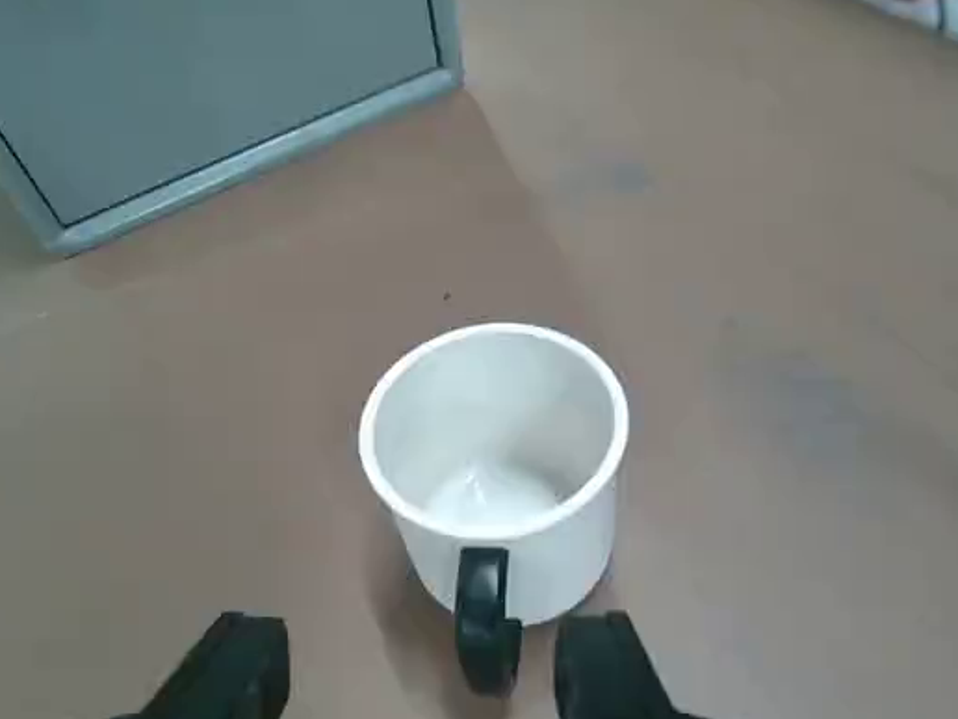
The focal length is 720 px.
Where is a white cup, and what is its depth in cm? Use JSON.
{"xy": [502, 457], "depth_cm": 32.9}
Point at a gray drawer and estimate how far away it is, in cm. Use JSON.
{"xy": [188, 67], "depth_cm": 48.2}
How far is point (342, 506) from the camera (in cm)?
34.0
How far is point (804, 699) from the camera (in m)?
0.26
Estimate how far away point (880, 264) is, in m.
0.40
